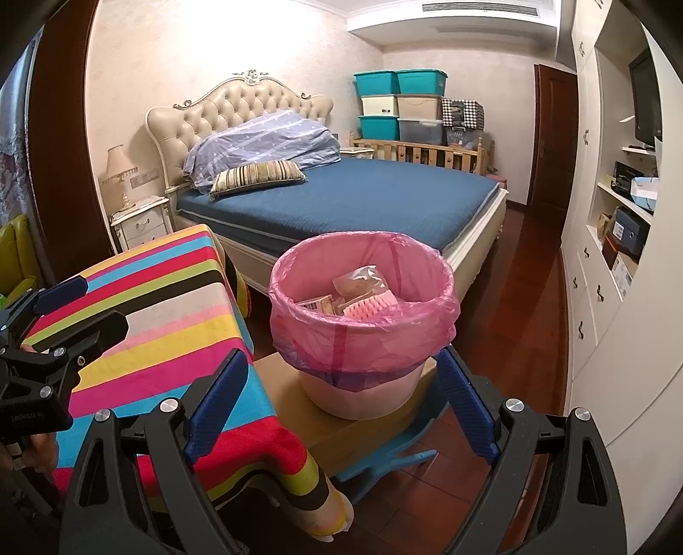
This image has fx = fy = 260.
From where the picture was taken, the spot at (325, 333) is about 241 mm away.
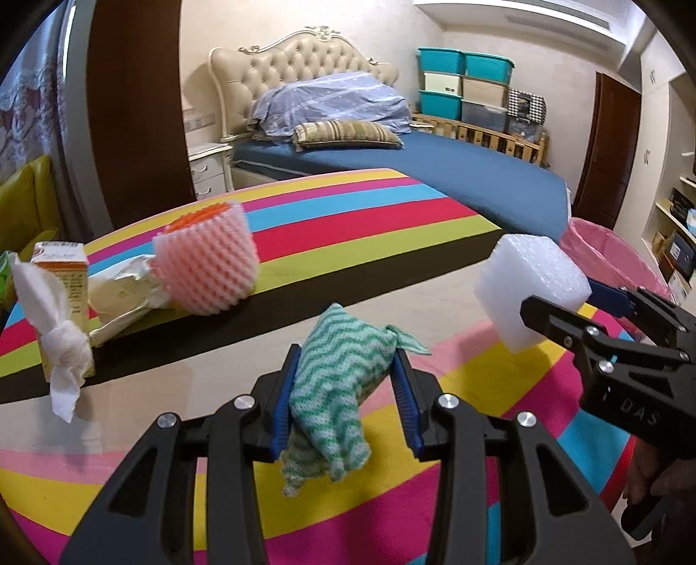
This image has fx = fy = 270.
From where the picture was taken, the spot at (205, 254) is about 167 mm away.
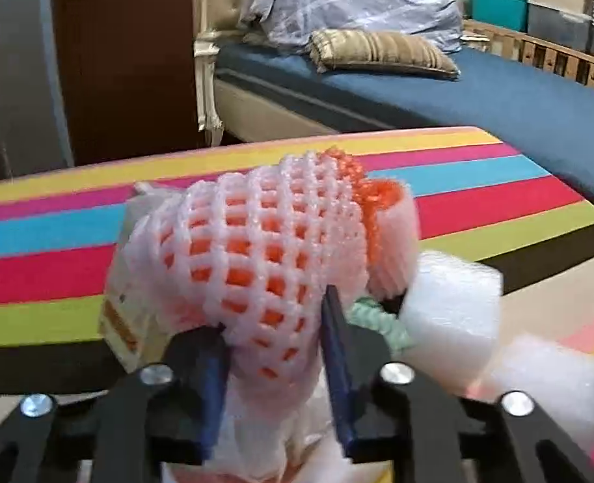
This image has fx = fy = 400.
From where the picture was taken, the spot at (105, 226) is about 364 mm away.
